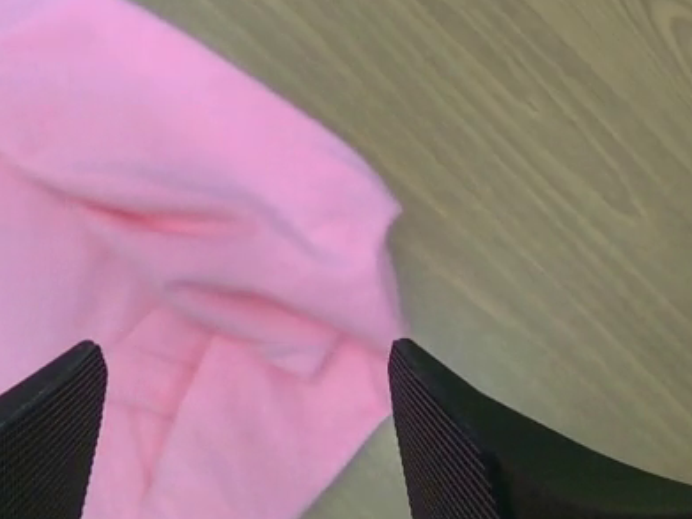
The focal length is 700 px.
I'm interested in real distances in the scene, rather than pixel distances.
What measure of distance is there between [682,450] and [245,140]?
237mm

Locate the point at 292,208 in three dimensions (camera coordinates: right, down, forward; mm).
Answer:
(-22, -21, 289)

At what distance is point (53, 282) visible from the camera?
0.295m

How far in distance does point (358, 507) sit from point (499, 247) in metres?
0.131

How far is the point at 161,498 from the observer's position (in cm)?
28.5

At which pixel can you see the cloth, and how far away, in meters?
(53, 190), 0.296 meters

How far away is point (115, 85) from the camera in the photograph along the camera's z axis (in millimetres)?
298

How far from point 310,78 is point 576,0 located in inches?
4.92

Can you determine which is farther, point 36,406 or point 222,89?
point 222,89

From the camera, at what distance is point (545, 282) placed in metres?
0.321

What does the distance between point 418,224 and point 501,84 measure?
73 millimetres

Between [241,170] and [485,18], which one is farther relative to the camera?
[485,18]

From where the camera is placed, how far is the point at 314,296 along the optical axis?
0.288 meters

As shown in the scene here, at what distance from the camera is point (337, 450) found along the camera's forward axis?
29.7 cm

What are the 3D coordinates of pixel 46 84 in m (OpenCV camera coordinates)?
(-0.132, -0.077, 0.296)

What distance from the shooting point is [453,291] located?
1.037 feet

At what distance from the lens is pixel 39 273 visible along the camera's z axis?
0.968ft

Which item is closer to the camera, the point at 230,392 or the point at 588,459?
the point at 588,459
